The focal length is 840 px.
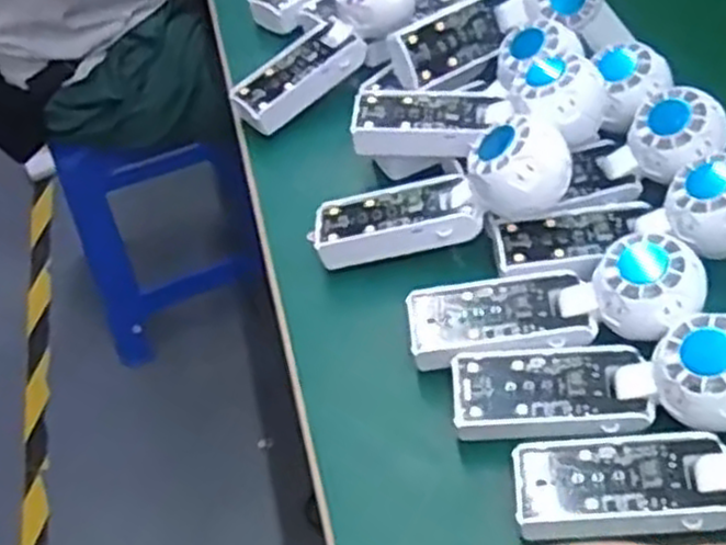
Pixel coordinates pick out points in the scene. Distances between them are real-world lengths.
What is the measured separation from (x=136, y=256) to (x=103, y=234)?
12.3cm

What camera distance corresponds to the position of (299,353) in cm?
54.2

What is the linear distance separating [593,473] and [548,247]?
6.30 inches

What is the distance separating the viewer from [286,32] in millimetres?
750

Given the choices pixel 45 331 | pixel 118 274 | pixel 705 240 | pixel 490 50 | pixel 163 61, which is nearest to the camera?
pixel 705 240

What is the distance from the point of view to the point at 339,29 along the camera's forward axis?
0.673 m

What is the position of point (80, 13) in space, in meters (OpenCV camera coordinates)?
(-0.340, -0.312, 1.048)

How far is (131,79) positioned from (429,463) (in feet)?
2.631

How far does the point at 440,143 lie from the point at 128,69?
2.146 ft

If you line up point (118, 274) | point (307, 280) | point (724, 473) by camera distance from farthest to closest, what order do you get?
point (118, 274), point (307, 280), point (724, 473)

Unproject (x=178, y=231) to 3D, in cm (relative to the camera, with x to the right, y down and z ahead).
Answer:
(-32.0, -7.0, 148.7)

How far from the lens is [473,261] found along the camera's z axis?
1.849ft

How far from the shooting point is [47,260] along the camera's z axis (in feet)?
5.369

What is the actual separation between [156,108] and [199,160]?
0.337 meters

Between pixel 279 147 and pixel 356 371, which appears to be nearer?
pixel 356 371

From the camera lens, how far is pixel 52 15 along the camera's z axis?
1040mm

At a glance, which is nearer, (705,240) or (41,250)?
(705,240)

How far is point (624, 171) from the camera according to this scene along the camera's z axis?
0.561m

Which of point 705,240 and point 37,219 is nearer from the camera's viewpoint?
point 705,240

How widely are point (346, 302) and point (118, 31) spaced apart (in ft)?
2.234

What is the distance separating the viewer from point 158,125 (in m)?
1.145

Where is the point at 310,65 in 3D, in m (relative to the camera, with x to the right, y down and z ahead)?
(-0.040, -0.162, 0.668)

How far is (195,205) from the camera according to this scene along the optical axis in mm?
1485
